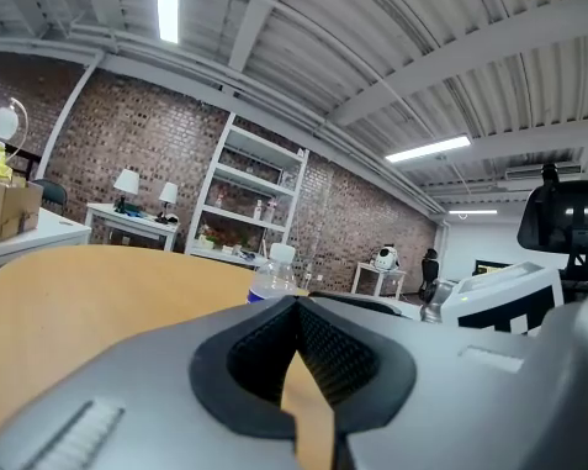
Would you say the spot at (337,205) or the bottle located at (270,275) is farther from the camera? Tell me briefly.
=> I'd go with the spot at (337,205).
